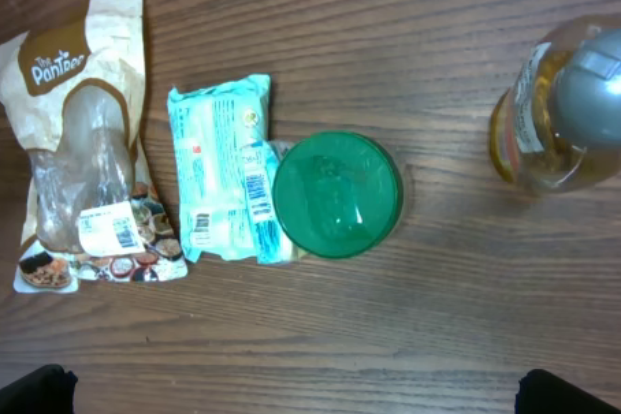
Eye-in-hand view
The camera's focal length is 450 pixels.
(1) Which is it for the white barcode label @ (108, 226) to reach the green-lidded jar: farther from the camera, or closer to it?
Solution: closer
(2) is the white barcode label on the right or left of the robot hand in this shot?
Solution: left
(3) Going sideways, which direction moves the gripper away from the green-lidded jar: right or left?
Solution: left
